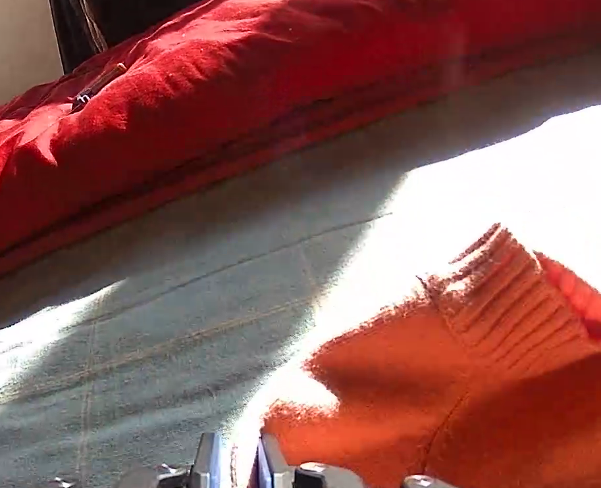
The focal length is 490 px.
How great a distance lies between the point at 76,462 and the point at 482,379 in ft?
0.731

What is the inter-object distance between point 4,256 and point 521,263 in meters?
0.486

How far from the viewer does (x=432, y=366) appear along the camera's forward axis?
18.7 centimetres

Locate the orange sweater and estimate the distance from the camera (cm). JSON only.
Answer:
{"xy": [534, 412], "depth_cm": 17.7}

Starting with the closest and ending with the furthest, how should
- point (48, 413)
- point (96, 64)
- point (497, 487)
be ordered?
point (497, 487), point (48, 413), point (96, 64)

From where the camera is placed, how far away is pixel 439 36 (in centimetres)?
46.2

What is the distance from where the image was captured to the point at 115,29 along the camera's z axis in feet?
2.966

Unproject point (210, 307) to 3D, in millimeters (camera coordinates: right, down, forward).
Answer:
(-59, 42, 319)

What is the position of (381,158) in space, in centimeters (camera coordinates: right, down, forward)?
(6.9, -7.4, 41.1)

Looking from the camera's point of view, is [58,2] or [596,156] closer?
[596,156]

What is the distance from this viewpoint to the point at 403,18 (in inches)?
17.91

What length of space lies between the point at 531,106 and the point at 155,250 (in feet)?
1.220

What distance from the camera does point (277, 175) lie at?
17.31 inches

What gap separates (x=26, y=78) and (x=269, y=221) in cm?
200.8

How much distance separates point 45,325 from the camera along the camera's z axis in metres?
0.365

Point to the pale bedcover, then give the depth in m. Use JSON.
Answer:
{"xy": [41, 360], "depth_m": 0.328}

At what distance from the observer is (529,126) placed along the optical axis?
395 millimetres

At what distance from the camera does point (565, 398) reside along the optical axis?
0.576 ft

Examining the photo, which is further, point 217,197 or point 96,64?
point 96,64
